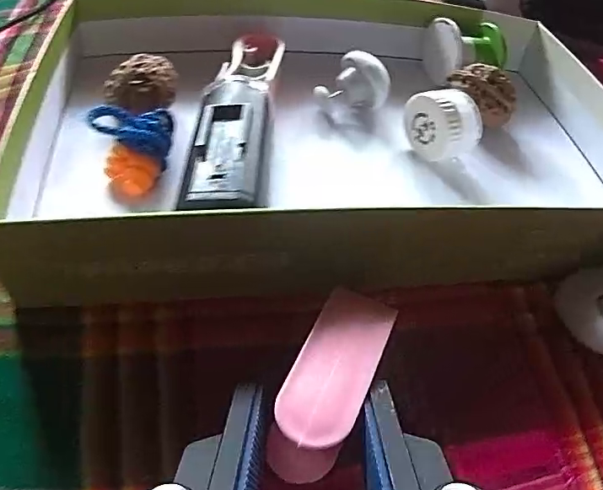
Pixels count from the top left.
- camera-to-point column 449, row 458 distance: 12 cm
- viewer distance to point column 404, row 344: 15 cm
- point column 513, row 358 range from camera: 15 cm
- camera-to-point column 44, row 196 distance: 16 cm
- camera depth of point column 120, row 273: 13 cm
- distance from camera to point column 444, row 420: 13 cm
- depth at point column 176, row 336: 14 cm
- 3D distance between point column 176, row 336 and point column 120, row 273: 2 cm
